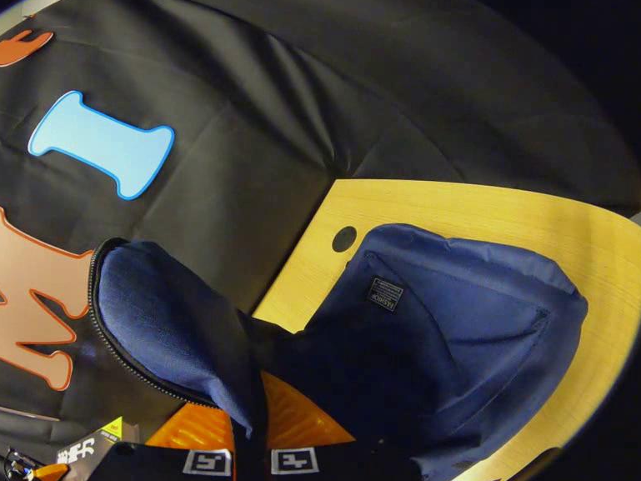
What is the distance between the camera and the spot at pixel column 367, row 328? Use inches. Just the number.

10.3

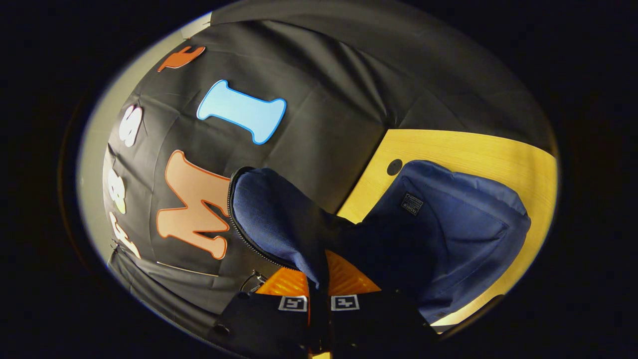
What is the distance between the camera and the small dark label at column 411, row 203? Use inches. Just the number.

9.5

